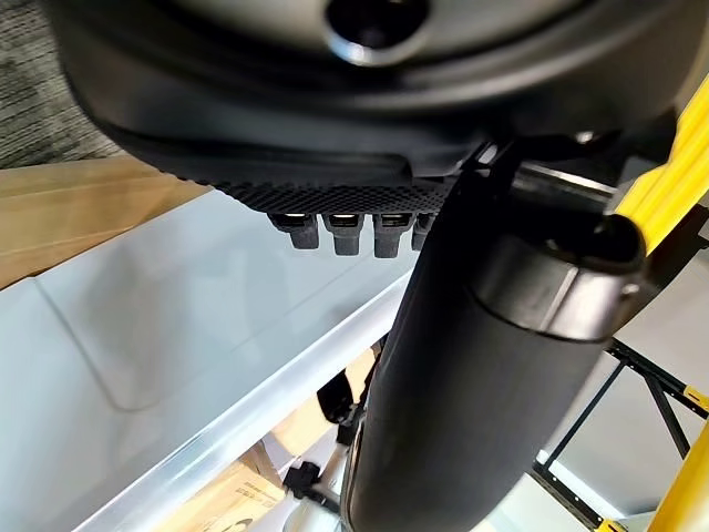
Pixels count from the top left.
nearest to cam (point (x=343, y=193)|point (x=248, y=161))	point (x=248, y=161)
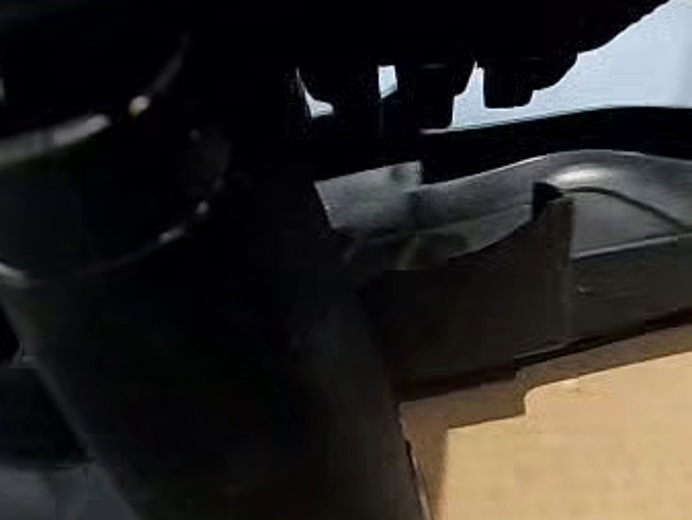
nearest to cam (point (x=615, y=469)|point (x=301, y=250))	point (x=301, y=250)
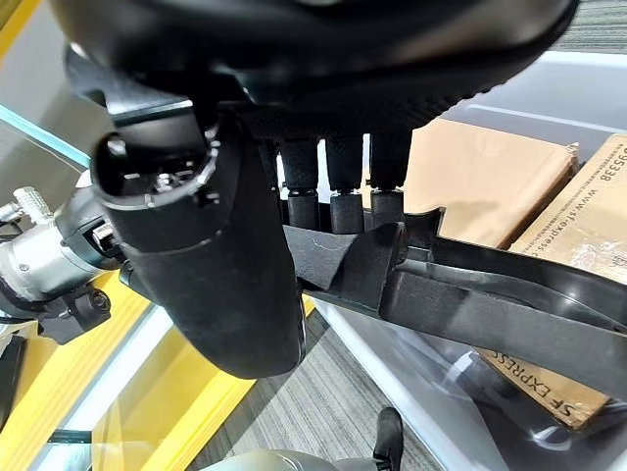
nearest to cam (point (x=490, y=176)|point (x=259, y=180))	point (x=259, y=180)
